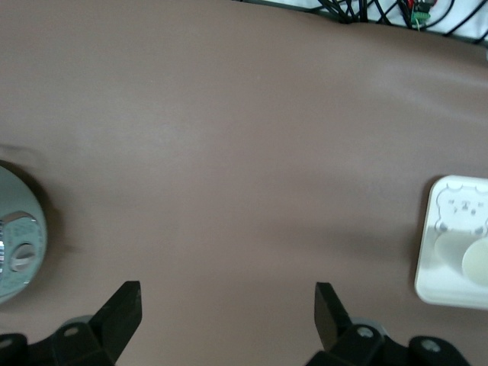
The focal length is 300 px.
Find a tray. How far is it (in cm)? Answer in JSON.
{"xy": [450, 286], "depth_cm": 50.8}
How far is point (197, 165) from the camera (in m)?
0.497
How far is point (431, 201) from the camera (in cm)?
49.9
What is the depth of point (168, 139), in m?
0.494
